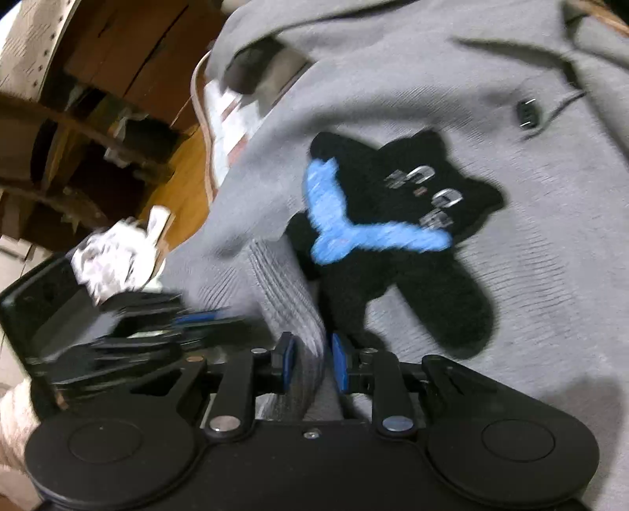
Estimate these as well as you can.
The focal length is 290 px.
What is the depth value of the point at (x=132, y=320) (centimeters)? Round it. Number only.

19

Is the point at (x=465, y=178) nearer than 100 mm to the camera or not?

no

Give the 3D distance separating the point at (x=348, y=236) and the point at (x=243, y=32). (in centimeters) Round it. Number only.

39

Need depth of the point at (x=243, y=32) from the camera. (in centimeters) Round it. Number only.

32

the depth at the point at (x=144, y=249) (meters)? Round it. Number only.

0.65

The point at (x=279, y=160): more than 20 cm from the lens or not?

yes

